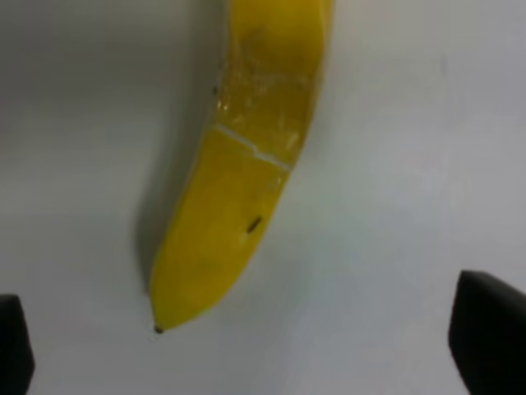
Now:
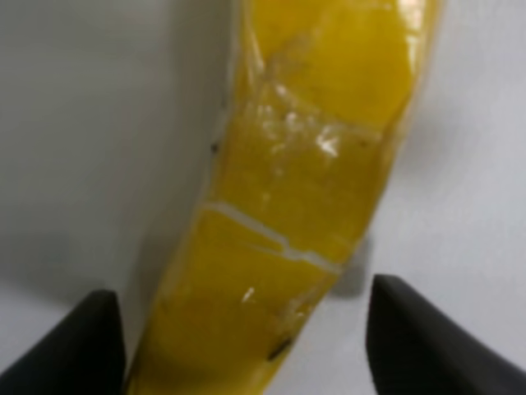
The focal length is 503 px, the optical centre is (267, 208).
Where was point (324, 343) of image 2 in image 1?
[293, 257]
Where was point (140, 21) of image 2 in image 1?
[170, 27]
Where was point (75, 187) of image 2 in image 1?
[125, 134]
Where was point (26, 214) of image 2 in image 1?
[93, 153]
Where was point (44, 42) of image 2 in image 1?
[113, 39]
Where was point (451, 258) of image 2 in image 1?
[377, 190]
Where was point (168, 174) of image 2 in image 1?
[184, 127]
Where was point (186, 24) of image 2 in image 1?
[197, 28]
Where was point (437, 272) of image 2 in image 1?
[369, 201]
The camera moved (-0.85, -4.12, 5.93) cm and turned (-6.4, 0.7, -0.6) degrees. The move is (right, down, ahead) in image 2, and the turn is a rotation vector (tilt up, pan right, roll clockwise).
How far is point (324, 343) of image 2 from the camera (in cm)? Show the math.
In image 1: (293, 257)
Lens distortion: small
Without the rotation = (293, 257) rotated by (6.4, -0.7, 0.6) degrees = (287, 201)
Parallax in y = 201 - 343 = -142 px
Pixels from centre = 201 - 208 = -7 px
Depth = (focal length * move down - pixels from centre * move ahead) / parallax = (503 * (-4.12) - (-7) * 5.93) / (-142) = (-2072.36 - (-41.51)) / (-142) = -2030.85 / (-142) = 14.3 cm
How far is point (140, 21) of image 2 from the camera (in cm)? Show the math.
In image 1: (170, 27)
Lens distortion: small
Without the rotation = (170, 27) rotated by (6.4, -0.7, 0.6) degrees = (161, -41)
Parallax in y = -41 - 21 = -62 px
Pixels from centre = -41 - 208 = -249 px
Depth = (focal length * move down - pixels from centre * move ahead) / parallax = (503 * (-4.12) - (-249) * 5.93) / (-62) = (-2072.36 - (-1476.57)) / (-62) = -595.79 / (-62) = 9.6 cm
